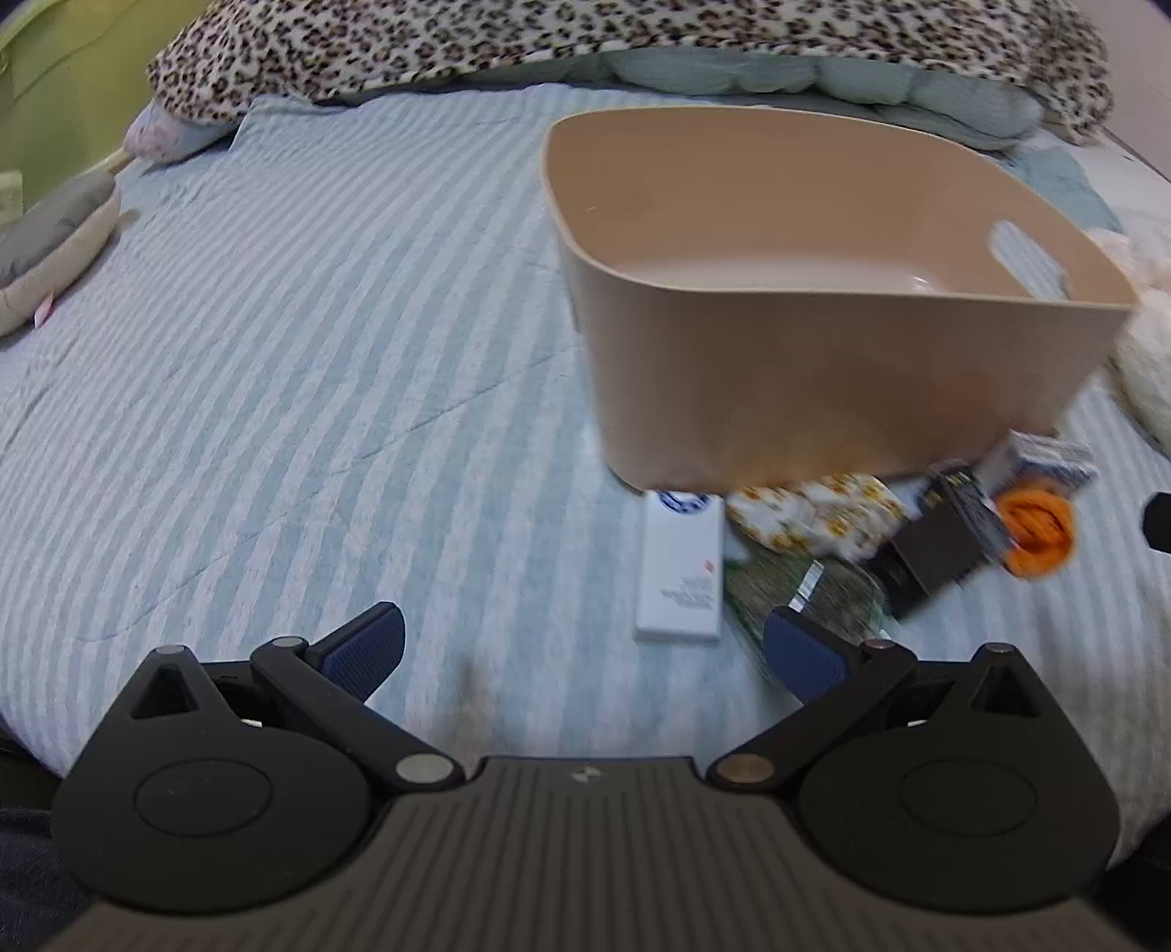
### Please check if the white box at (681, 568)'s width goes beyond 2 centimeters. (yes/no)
Yes.

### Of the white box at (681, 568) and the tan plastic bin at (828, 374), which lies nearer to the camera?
The tan plastic bin is closer to the camera.

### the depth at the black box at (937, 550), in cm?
18.7 centimeters from the camera.

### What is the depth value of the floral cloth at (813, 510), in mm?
Maybe 190 millimeters.

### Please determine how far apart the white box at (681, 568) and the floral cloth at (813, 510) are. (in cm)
Roughly 5.5 centimeters.

